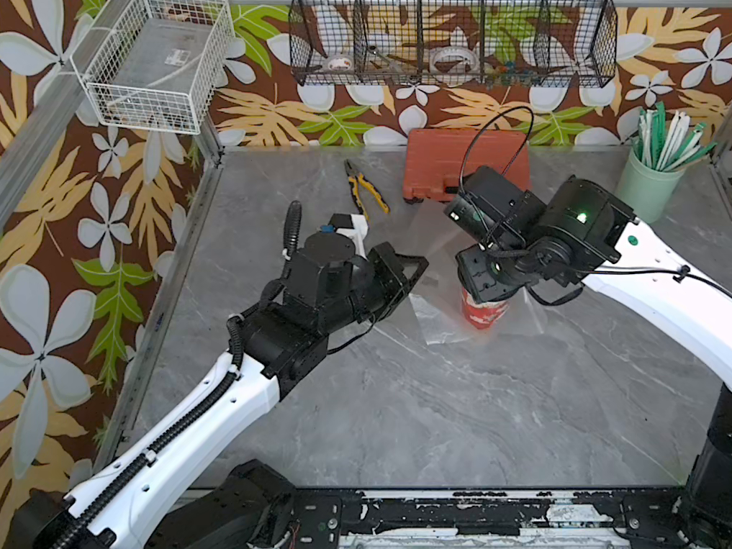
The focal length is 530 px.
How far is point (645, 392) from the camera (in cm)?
88.1
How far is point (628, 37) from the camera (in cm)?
103.7
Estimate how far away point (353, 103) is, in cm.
117.7
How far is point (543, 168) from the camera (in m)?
1.241
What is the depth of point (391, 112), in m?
1.193
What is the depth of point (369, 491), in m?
0.787
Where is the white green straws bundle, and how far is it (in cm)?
(663, 143), 102.6 cm
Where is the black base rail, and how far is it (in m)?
(348, 519), 0.762 m
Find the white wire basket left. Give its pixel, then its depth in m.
(152, 60), 0.871 m
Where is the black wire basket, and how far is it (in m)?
(360, 25), 0.982 m
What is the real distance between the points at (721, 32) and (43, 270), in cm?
121.6
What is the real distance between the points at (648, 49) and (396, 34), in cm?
50.4
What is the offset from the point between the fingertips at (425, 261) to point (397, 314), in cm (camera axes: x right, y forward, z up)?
-3.7, -4.2, -6.7
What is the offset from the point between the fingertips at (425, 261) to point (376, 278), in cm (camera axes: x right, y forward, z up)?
-5.9, -9.4, -1.1
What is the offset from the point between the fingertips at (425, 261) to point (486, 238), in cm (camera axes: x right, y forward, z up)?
6.6, -23.3, 4.9
